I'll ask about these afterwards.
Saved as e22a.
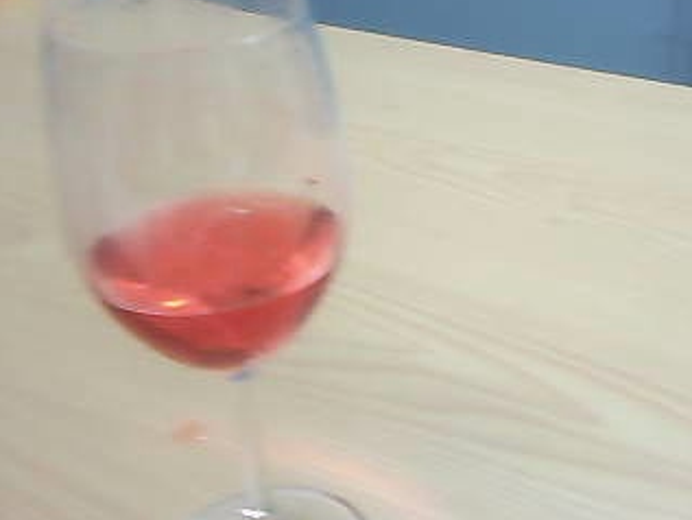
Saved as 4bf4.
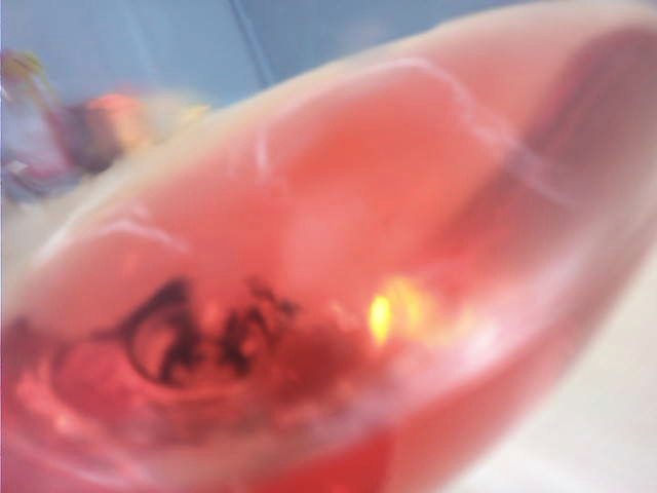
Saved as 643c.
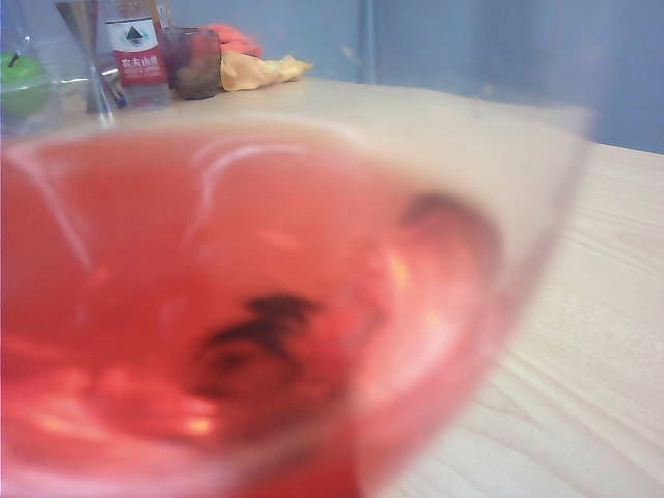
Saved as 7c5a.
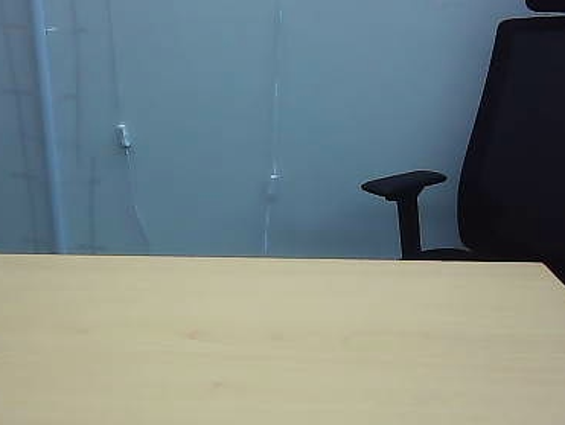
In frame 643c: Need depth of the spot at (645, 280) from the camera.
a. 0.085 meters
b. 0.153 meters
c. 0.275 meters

c

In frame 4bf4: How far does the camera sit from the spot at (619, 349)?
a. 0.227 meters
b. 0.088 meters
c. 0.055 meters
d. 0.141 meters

a

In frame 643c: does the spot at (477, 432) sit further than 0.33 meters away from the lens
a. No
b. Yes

a

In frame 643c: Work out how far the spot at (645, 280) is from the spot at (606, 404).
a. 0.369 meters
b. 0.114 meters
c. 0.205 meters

b

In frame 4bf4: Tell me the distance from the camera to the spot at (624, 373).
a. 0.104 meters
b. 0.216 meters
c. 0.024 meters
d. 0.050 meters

b

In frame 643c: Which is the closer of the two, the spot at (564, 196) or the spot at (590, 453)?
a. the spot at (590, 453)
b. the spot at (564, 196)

a

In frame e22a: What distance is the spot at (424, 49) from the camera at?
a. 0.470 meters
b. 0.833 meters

b

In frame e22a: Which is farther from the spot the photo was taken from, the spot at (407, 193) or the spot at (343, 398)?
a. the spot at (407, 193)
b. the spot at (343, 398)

a

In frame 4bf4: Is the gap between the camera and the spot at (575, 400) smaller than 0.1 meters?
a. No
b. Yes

a

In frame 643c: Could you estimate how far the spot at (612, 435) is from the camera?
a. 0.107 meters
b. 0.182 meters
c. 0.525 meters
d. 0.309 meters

b

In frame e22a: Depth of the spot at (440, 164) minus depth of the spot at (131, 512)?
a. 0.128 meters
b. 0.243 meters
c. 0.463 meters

b

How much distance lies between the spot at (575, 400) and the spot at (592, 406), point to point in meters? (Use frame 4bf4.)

0.007 meters

